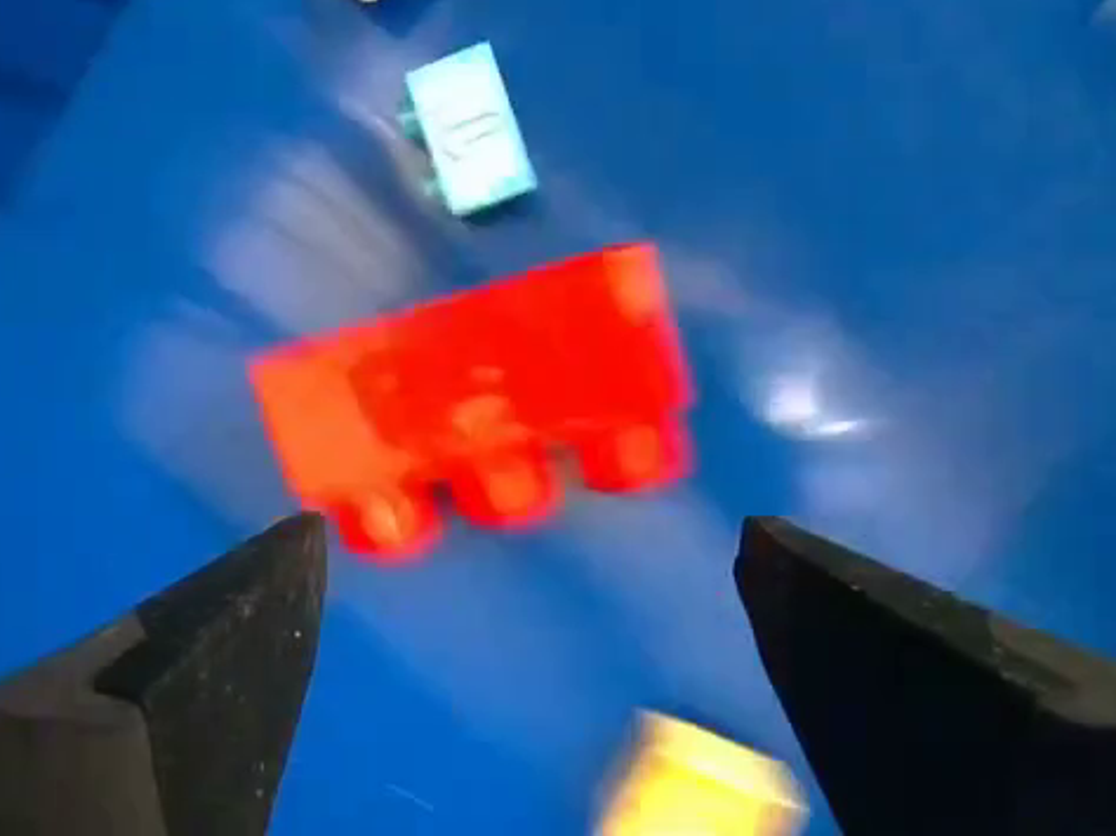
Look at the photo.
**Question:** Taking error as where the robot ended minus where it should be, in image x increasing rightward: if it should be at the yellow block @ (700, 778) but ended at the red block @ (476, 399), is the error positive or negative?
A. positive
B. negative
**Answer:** B.

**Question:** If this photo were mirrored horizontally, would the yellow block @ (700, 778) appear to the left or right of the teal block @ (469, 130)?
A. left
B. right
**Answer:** A.

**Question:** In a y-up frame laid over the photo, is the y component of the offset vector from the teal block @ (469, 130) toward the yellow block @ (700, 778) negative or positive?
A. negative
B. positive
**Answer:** A.

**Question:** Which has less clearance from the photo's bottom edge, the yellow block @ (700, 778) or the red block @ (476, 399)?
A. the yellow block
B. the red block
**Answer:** A.

